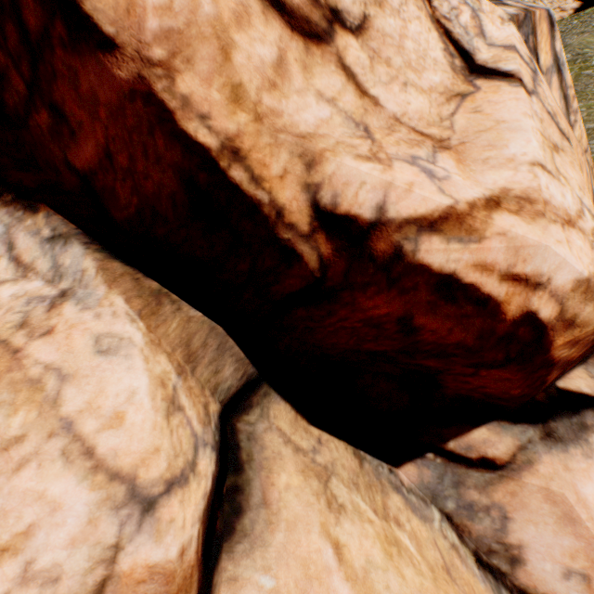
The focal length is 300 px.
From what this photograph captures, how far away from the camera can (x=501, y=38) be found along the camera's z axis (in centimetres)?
604

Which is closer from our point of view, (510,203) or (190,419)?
(190,419)

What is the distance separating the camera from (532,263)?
11.4 ft

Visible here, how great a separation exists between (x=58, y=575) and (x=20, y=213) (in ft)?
12.0

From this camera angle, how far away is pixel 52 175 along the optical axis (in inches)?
152

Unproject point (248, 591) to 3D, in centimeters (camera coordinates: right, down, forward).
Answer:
(-48, 289, 291)

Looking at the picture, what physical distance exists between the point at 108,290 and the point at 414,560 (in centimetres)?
497

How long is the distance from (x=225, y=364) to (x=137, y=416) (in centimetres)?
157

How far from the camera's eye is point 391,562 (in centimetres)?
347

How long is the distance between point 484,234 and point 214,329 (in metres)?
3.58

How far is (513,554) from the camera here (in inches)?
168

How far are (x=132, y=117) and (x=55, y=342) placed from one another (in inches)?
93.8

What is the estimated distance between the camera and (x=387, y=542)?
3.71 metres

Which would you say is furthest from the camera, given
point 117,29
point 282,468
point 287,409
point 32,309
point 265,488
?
point 287,409

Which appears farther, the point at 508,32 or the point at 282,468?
the point at 508,32

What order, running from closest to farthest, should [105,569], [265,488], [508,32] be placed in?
1. [105,569]
2. [265,488]
3. [508,32]

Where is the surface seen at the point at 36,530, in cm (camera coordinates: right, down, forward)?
(-192, 172, 219)

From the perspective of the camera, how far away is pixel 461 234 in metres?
3.44

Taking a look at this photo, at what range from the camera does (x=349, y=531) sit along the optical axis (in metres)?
3.62

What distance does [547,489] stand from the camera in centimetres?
413

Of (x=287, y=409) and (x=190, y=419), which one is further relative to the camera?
(x=287, y=409)

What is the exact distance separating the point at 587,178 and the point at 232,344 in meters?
10.3

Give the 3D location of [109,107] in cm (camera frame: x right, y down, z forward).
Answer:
(-190, -192, 300)
